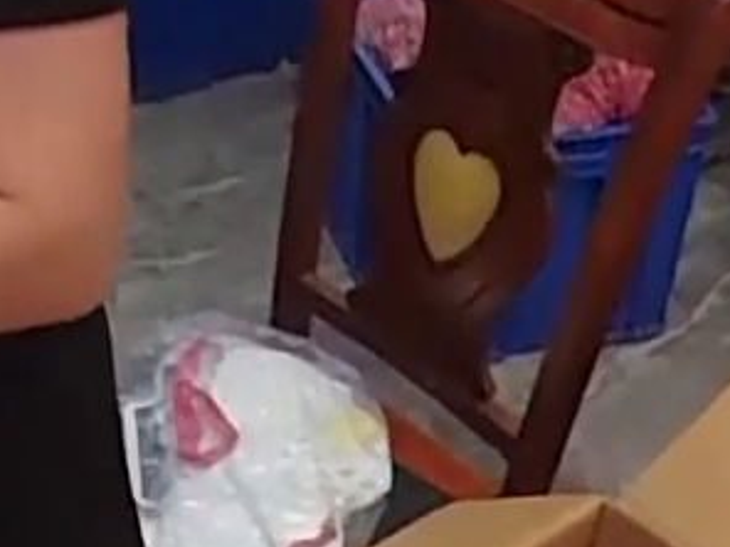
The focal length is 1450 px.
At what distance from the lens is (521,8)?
44.69 inches

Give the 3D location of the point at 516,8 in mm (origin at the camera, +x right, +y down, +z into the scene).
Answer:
(119, -205, 1136)

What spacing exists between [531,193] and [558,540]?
1.245 ft

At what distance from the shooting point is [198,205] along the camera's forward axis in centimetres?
243.7

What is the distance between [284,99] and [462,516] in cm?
161.6

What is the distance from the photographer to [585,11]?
1166mm

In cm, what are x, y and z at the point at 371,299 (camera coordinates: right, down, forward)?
(0.7, 2.7, 146.6)

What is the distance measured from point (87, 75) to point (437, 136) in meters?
0.67

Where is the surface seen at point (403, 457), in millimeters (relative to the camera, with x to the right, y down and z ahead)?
(37, 177, 1380)

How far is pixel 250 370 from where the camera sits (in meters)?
1.33

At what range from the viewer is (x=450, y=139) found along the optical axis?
1.29 meters

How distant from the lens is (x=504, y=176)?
1.31 m

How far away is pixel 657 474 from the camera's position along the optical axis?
1.07 meters

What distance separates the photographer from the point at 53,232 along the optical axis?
0.67 meters

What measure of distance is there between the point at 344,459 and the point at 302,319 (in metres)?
0.34

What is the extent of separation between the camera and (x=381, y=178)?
134.0cm

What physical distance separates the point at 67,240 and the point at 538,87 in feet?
2.01

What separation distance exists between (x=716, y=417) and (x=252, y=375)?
1.457 ft
